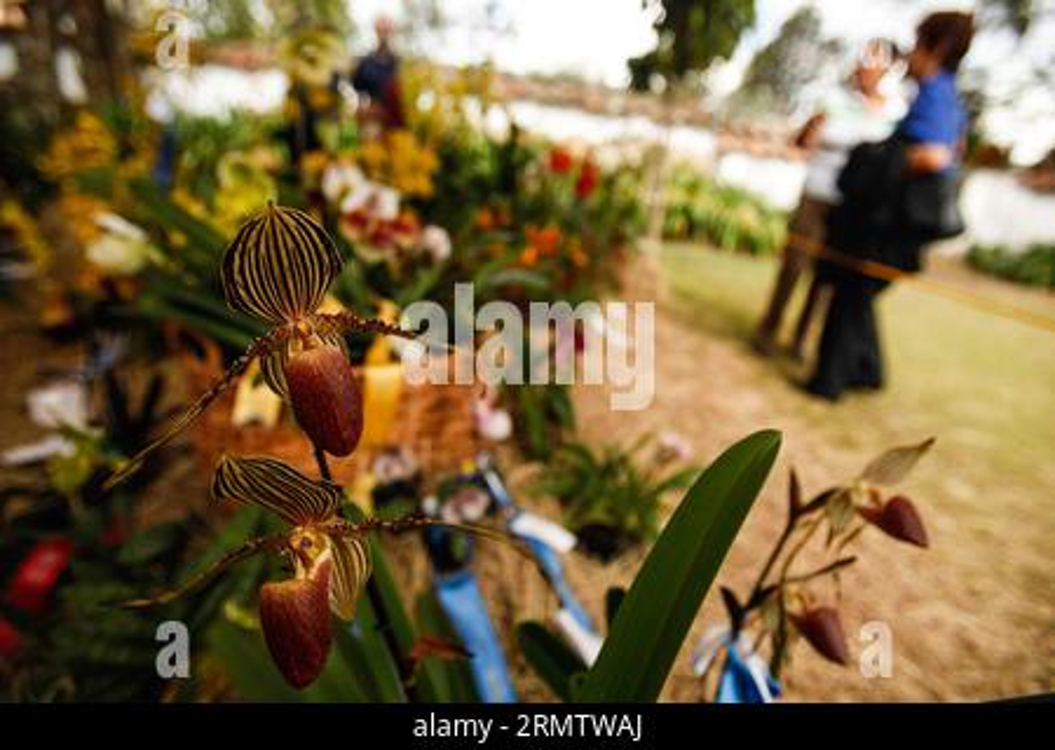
The camera is separated from the blue object at pixel (540, 551) by 63.3 cm.
Of the long green leaf at pixel (678, 575) and the spot at (305, 55), the lower depth value goes to the long green leaf at pixel (678, 575).
Of the spot at (228, 476) and the spot at (634, 533), the one in front from the camera's view is the spot at (228, 476).
The estimated depth of the orchid flower at pixel (308, 551) from the camera is 30.8 cm.
